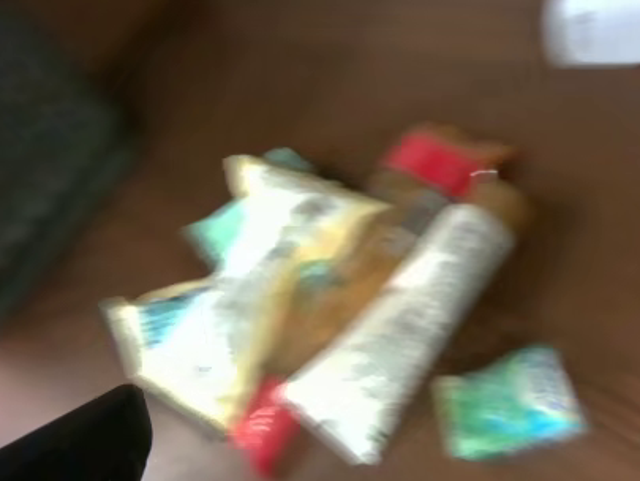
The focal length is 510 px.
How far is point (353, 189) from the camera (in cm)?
48.9
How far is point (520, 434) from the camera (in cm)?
29.9
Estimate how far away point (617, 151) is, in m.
0.402
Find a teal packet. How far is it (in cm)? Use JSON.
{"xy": [508, 409], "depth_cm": 30.7}
